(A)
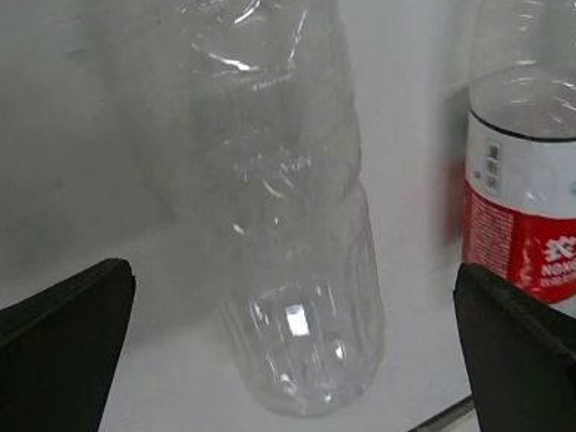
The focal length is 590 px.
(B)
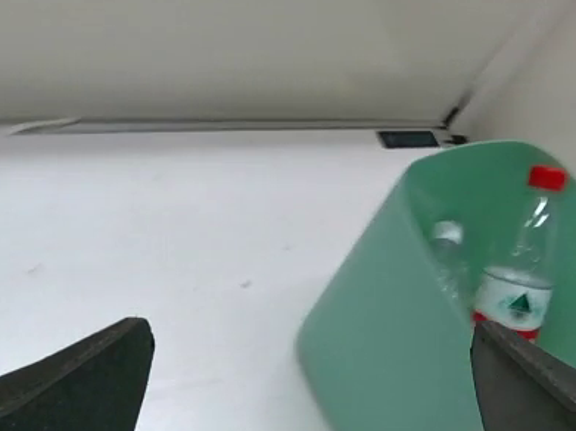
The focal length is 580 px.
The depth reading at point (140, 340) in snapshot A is 0.245 m.
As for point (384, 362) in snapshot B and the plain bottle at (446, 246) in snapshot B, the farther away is the plain bottle at (446, 246) in snapshot B.
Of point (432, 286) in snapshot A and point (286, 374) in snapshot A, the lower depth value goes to point (286, 374) in snapshot A.
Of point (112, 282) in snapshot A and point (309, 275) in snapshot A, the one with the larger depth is point (309, 275) in snapshot A.
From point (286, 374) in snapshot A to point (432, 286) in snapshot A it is 0.131 m.
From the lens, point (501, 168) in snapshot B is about 0.509 m away.
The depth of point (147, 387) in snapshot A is 0.261 m.
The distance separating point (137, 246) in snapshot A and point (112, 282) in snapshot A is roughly 0.084 m.
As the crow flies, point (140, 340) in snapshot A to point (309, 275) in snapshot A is 0.085 m.
